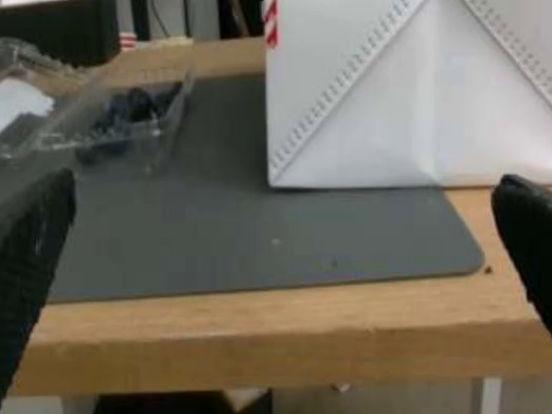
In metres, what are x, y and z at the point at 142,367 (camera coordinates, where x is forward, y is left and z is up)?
(0.214, 0.056, -0.050)

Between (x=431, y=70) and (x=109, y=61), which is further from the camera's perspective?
(x=109, y=61)

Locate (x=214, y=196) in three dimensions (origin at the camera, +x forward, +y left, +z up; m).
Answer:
(0.322, 0.040, 0.005)

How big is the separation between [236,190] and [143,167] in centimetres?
8.8

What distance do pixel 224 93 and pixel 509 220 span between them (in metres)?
0.45

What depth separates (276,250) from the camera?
26.1 centimetres

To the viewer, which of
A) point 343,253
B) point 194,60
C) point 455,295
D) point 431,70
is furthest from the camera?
point 194,60

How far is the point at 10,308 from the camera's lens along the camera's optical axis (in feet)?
0.29

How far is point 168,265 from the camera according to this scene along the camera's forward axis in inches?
10.13

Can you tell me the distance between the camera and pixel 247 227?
0.28m

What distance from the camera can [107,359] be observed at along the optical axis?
0.701ft

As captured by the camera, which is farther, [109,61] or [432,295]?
[109,61]

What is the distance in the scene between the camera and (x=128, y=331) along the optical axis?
8.51 inches

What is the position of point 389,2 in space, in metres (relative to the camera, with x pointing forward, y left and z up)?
(0.283, -0.061, 0.084)

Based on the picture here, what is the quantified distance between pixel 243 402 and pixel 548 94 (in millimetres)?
1038

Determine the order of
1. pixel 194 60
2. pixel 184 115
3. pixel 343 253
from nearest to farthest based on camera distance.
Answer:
pixel 343 253 < pixel 184 115 < pixel 194 60

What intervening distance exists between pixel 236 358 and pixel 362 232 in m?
0.09

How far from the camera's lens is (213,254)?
0.859 feet

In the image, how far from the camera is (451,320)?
0.21m

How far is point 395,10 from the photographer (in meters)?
0.28

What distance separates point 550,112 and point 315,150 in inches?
5.02

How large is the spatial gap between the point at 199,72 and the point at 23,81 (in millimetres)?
218

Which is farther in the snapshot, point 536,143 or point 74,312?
point 536,143
